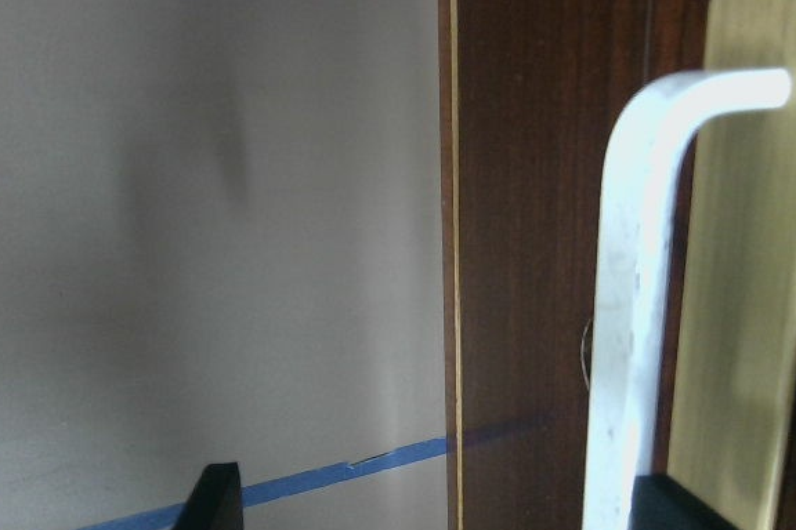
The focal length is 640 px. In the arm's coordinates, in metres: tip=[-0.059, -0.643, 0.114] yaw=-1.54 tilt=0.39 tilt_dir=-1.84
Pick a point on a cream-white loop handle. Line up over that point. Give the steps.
Cream-white loop handle: pixel (662, 118)
Going straight down, the gripper lands at: (309, 323)
Offset right in the image ≈ 0.028 m
Offset up in the image ≈ 0.087 m
Image right, in the arm's axes = (cos(yaw), sin(yaw)) = (cos(-1.54), sin(-1.54)) = (0.031, -1.000)
Image up, in the arm's axes = (-sin(yaw), cos(yaw)) = (1.000, 0.031)
Move = offset right * image right + offset up * image up = 0.028 * (0.031, -1.000) + 0.087 * (1.000, 0.031) = (0.088, -0.025) m
Goal = tip + move = (-0.059, -0.643) + (0.088, -0.025) = (0.029, -0.668) m
Length of the move = sqrt(0.088^2 + (-0.025)^2) = 0.091 m
Lined up already (within 0.02 m)? 0.091 >= 0.02, so no
